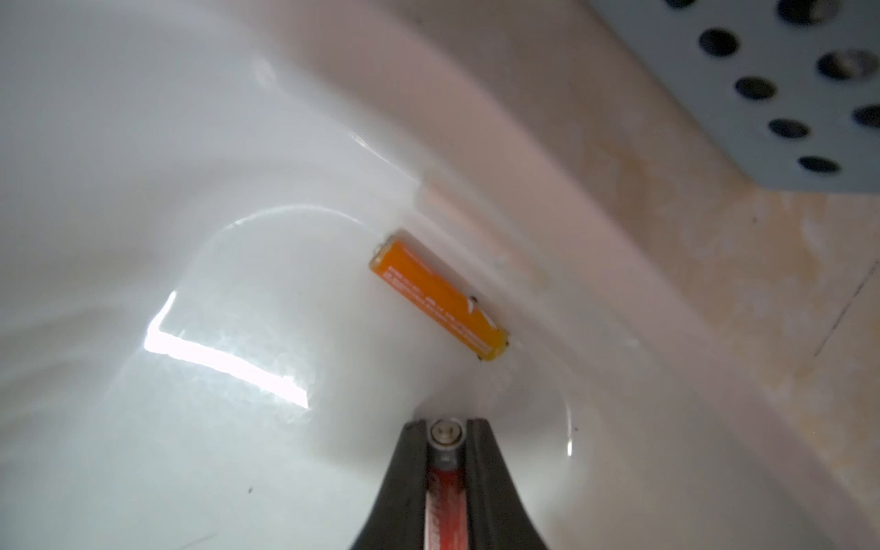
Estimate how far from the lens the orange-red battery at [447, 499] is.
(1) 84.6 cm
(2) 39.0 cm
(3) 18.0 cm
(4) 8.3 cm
(4) 8.3 cm
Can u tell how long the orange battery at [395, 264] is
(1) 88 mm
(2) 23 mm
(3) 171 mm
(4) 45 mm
(4) 45 mm
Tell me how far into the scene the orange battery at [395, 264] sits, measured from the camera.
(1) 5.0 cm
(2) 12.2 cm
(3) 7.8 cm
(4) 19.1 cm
(3) 7.8 cm
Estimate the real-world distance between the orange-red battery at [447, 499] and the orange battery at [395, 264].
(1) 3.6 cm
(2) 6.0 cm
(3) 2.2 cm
(2) 6.0 cm
